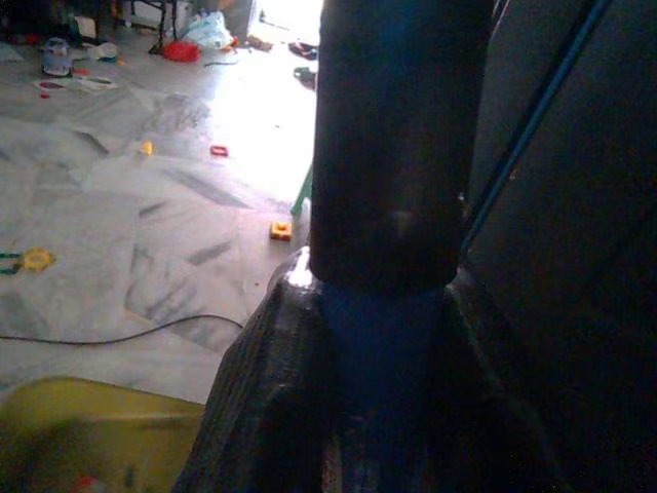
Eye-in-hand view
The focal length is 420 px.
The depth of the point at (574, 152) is 359 millimeters.
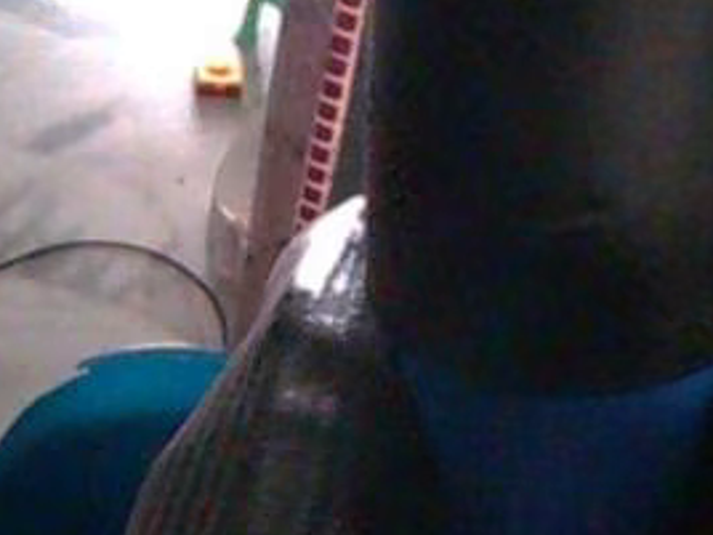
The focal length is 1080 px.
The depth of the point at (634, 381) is 62 millimeters.
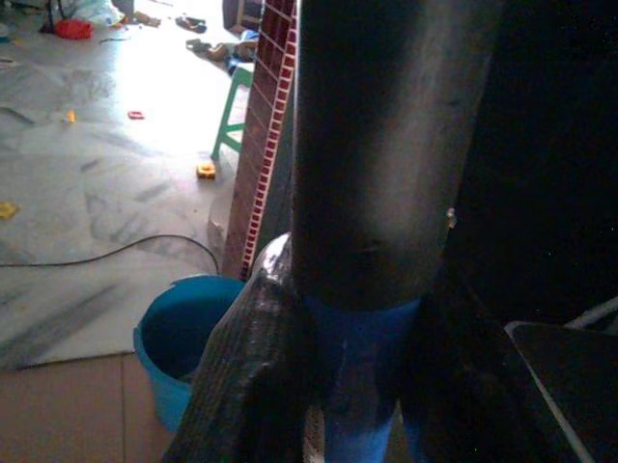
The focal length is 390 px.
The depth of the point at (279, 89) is 685 millimeters.
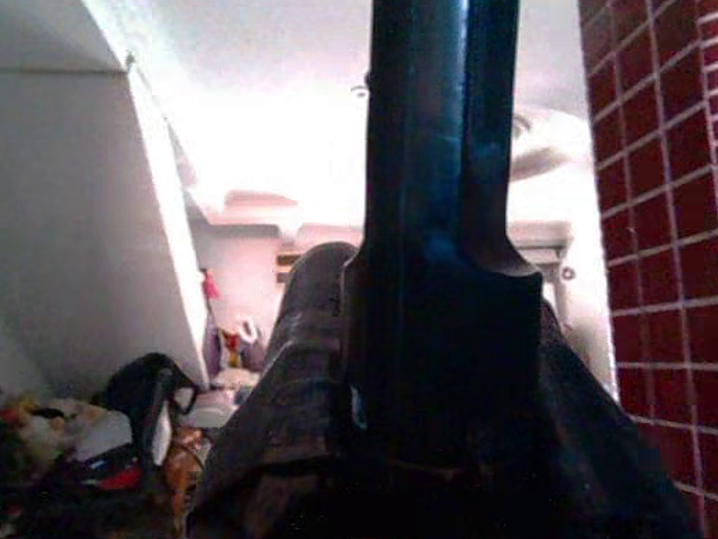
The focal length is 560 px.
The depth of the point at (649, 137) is 513 millimeters.
